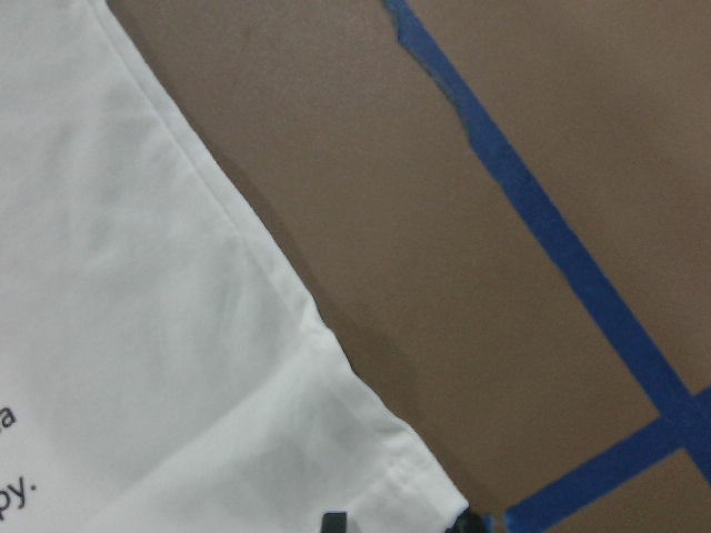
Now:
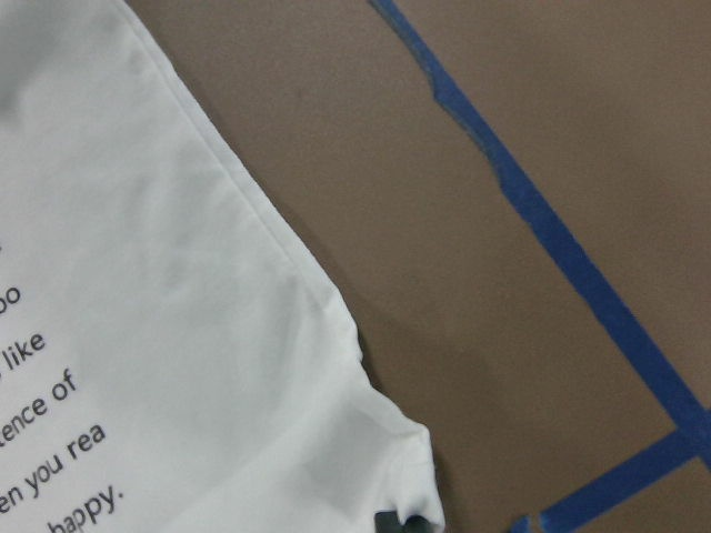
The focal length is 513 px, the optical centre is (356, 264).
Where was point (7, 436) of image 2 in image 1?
out of view
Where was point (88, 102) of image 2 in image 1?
[8, 40]
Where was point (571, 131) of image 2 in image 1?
[550, 80]
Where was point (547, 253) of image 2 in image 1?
[519, 216]
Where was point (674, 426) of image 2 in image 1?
[657, 413]
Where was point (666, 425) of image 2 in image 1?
[647, 413]
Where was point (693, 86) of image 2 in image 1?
[686, 31]
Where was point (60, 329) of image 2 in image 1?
out of view
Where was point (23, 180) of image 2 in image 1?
out of view
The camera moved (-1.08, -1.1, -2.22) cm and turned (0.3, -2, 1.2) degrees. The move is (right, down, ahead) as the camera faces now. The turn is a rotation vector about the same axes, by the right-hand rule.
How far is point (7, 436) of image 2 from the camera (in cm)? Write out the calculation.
Match in image 1: out of view, so can't triangulate
Depth ≈ 20.5 cm
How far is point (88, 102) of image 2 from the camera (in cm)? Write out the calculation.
Match in image 1: (8, 40)
Lens distortion: small
Without the rotation = (8, 40) rotated by (-0.3, 2, -1.2) degrees = (30, 55)
Shift in x = 30 − 88 = -58 px
Pixels from centre = 30 − 356 = -326 px
Depth = (focal length × move right − pixels from centre × move ahead) / shift = (513 × (-1.08) − (-326) × (-2.22)) / (-58) = (-554.04 − 723.72) / (-58) = -1277.76 / (-58) = 22.0 cm
